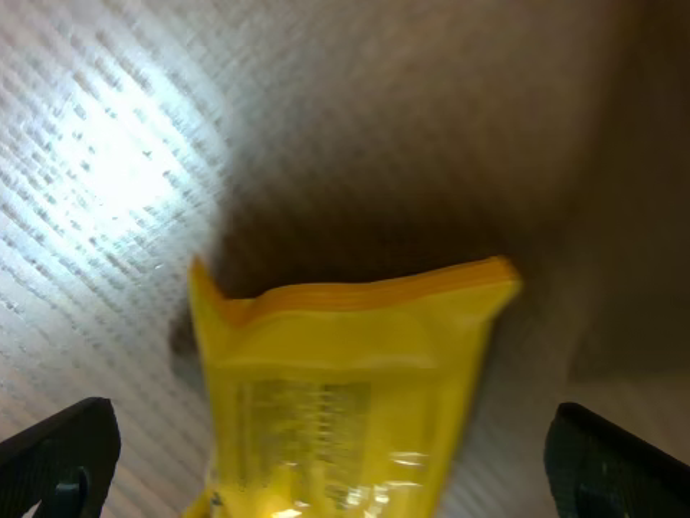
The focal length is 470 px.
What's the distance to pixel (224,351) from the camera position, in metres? 0.076 metres.
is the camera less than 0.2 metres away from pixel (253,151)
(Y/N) Y.
